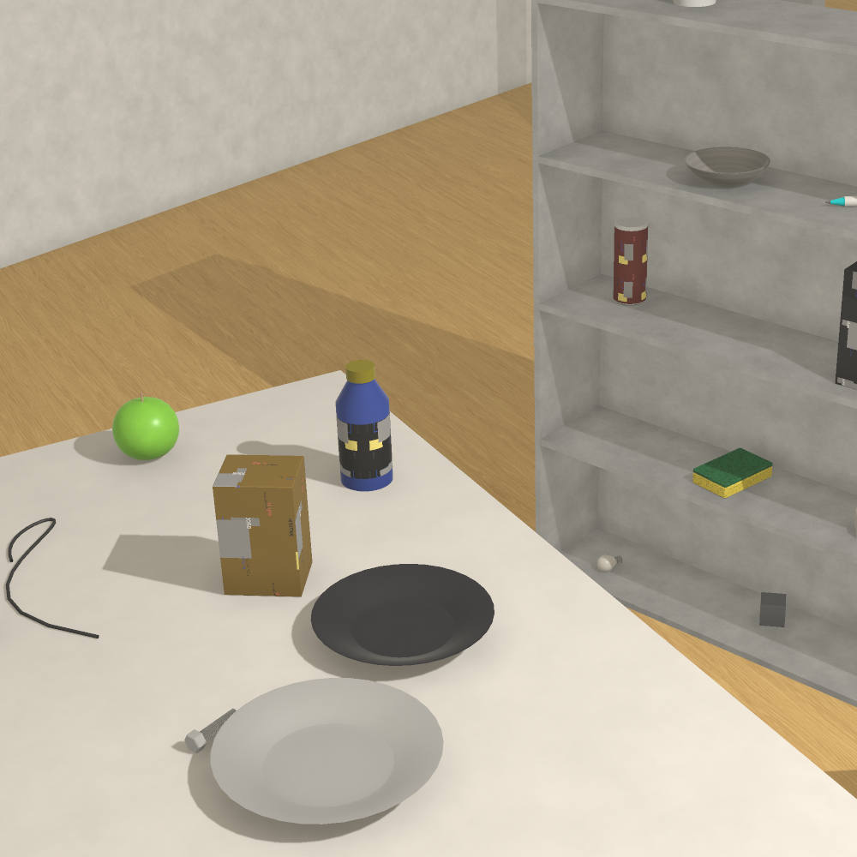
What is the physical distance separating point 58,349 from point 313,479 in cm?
222.4

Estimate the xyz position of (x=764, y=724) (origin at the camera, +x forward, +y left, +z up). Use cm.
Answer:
(137.4, -27.8, -24.4)

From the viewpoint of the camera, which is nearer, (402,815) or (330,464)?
(402,815)

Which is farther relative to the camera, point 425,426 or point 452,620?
point 425,426

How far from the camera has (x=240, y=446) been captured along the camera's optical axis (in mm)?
1852

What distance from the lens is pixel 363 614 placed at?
5.033ft

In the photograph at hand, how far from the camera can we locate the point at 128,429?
1791mm

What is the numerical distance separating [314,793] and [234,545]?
0.314 metres

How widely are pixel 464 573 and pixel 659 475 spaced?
3.749 ft

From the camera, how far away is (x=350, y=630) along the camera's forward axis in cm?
151.1

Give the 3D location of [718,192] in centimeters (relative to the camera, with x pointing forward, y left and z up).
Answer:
(240.8, -42.0, 34.1)

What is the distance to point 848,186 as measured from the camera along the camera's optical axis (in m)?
2.410

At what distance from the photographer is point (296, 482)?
153.5cm

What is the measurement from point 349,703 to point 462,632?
142 mm

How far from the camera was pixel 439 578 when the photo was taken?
1563mm

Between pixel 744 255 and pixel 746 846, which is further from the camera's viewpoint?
pixel 744 255

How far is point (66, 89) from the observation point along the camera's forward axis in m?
4.328

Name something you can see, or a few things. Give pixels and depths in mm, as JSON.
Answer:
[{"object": "bottle", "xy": [363, 430], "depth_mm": 1716}]
